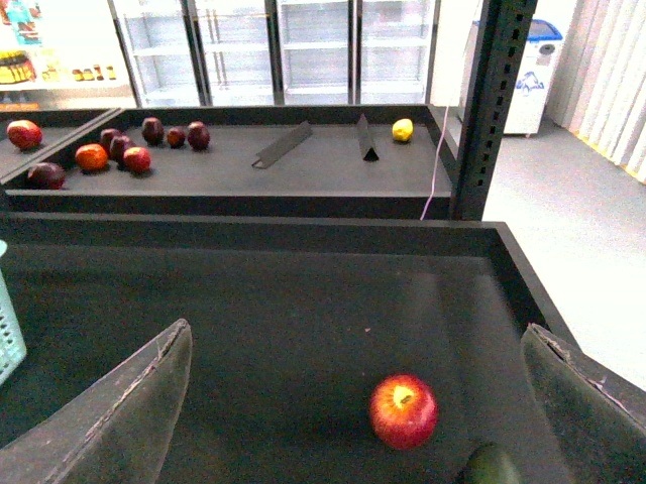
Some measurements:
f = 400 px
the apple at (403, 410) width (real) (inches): 3.1
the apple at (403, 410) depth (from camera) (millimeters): 458
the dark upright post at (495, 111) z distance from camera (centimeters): 66.9
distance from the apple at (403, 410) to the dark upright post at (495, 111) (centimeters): 50.6
